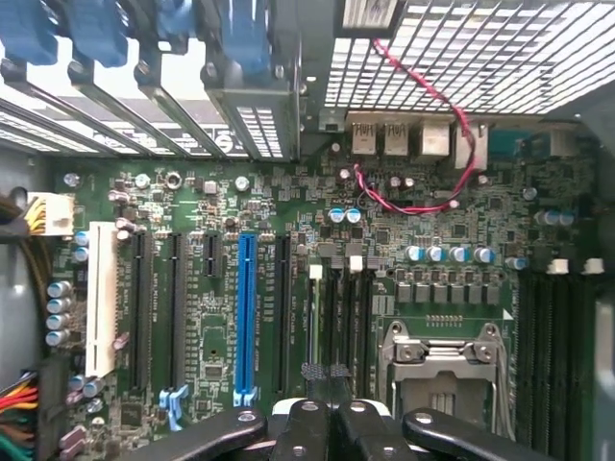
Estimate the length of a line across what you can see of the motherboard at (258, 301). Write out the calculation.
True size ~ 26.5 cm
Edges: (69, 309), (519, 292)
Size in the image = sqrt((519 - 69)**2 + (309 - 292)**2) = 450 px
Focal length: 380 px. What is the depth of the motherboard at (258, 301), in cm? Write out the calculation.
Distance = focal length * true size / size in the image = 380 * 26.5 / 450 = 22.4 cm
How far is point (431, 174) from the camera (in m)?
0.223
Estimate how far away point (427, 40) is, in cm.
11.7
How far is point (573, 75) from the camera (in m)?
0.141
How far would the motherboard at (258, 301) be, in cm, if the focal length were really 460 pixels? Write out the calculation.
Distance = focal length * true size / size in the image = 460 * 26.5 / 450 = 27.1 cm
